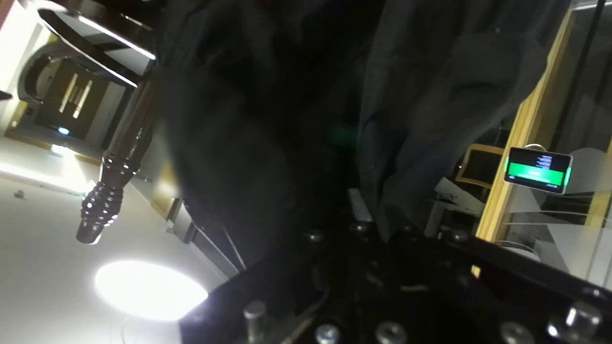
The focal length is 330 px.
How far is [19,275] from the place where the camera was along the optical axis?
221.7 centimetres

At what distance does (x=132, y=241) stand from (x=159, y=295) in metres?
2.442

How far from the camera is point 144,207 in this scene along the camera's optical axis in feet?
19.050

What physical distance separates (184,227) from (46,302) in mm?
2736

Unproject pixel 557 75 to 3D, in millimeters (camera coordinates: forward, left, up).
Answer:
(1800, -1408, 530)

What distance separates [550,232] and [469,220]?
5.894 meters

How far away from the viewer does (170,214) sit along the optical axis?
17.852 ft

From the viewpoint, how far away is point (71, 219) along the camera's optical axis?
12.209 ft

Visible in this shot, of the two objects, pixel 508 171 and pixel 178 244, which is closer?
pixel 508 171

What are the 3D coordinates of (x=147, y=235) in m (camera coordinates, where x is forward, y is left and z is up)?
(4.221, 1.976, -0.830)

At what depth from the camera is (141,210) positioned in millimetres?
5494

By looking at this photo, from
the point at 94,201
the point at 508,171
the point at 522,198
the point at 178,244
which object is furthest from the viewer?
the point at 178,244

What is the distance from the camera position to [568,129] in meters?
1.746

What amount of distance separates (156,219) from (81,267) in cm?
265.1

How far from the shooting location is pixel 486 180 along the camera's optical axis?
11.567ft

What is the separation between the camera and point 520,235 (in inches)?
70.85

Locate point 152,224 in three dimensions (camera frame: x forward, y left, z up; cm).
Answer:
(490.0, 222.9, -79.2)

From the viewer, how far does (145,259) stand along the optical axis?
3392 mm

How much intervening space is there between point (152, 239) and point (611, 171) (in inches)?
171.29

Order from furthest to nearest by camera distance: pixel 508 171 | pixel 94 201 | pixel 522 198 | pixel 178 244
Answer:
pixel 178 244 → pixel 522 198 → pixel 508 171 → pixel 94 201

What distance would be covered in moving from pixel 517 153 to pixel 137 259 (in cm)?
334.9

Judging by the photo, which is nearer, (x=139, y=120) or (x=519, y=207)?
(x=139, y=120)
